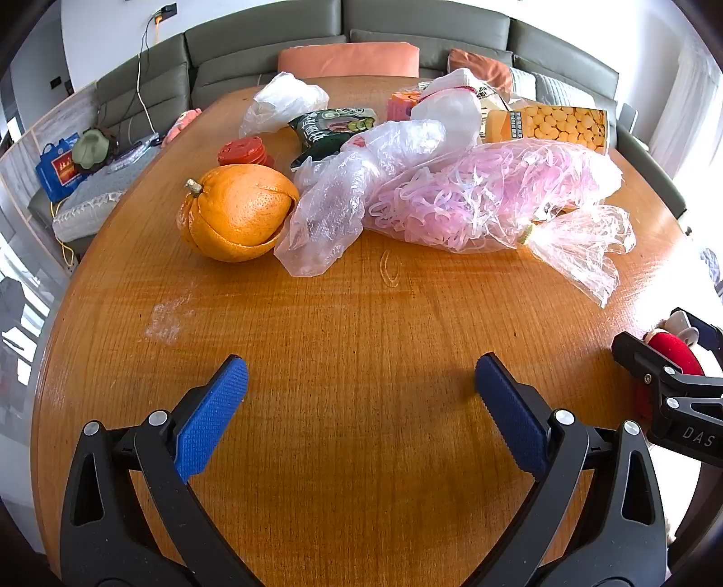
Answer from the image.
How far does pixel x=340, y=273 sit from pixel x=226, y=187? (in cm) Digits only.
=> 7.2
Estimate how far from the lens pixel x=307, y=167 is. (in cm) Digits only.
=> 14.1
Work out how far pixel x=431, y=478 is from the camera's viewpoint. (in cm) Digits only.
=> 8.8
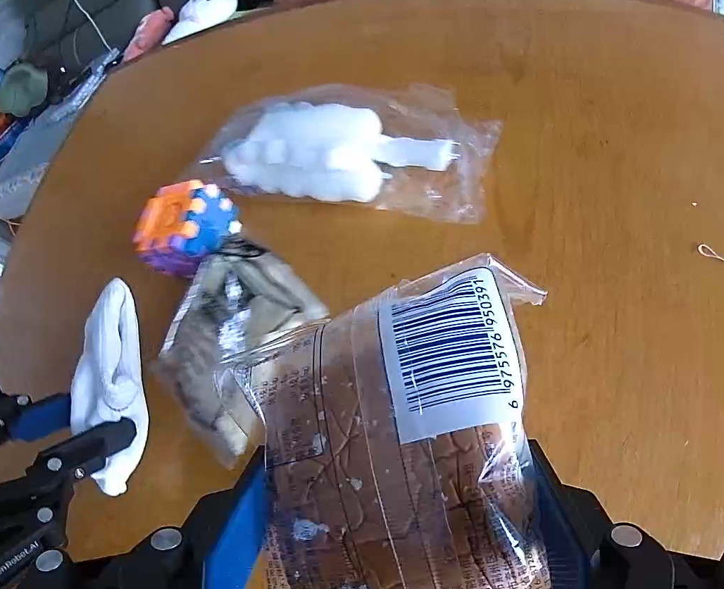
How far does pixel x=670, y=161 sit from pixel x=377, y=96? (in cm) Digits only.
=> 17.0
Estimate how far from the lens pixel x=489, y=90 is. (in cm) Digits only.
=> 22.4
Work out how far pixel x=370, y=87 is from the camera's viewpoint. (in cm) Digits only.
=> 25.0
